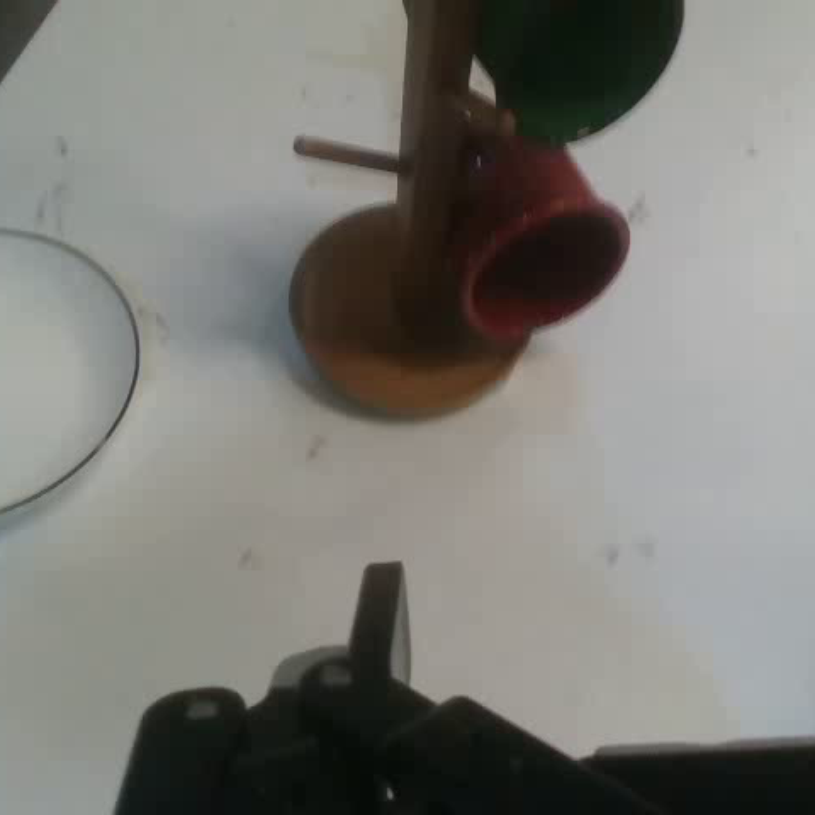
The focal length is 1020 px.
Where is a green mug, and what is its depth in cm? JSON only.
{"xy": [571, 63], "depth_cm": 45.4}
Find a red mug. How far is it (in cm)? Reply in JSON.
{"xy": [540, 247], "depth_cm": 60.2}
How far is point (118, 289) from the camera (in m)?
0.600
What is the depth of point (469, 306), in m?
0.561
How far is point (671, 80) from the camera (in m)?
0.760
